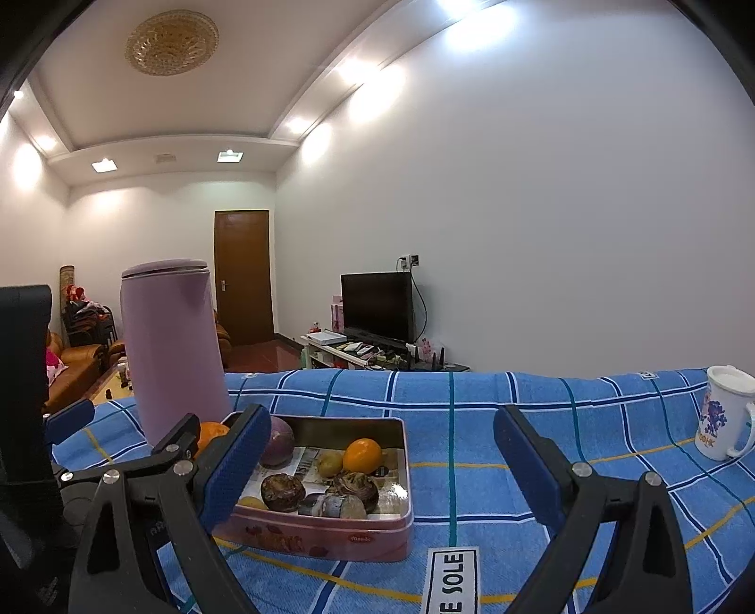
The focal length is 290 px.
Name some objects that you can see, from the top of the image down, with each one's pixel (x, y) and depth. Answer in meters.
1. brown wooden door: [242, 276], 4.007 m
2. black television: [378, 307], 2.021 m
3. white tv stand: [322, 355], 2.323 m
4. pink cylindrical container: [174, 359], 0.259 m
5. purple round fruit: [279, 451], 0.264 m
6. orange fruit: [364, 456], 0.261 m
7. dark brown dried fruit: [357, 484], 0.216 m
8. dark brown dried fruit: [282, 492], 0.210 m
9. pink metal tin box: [385, 535], 0.151 m

